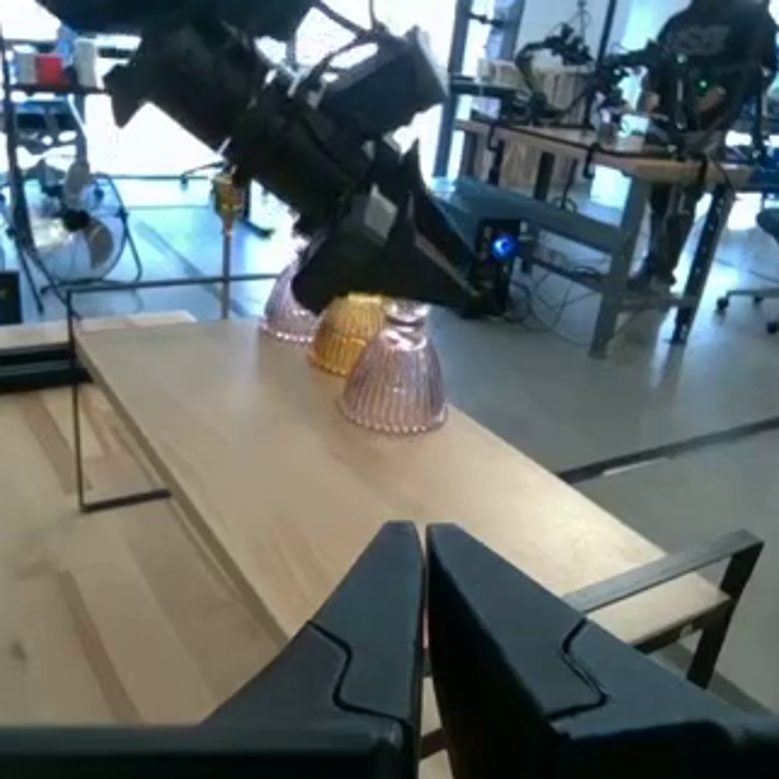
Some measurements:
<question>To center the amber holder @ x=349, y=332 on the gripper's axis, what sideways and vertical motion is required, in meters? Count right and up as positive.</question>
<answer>-0.02, -0.07</answer>
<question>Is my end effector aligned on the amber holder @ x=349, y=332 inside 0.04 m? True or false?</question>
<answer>False.</answer>
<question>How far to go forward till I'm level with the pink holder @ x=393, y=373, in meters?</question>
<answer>0.36</answer>
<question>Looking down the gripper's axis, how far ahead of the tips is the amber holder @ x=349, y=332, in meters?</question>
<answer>0.42</answer>
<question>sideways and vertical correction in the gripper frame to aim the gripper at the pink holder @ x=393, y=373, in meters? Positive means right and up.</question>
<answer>0.01, -0.08</answer>
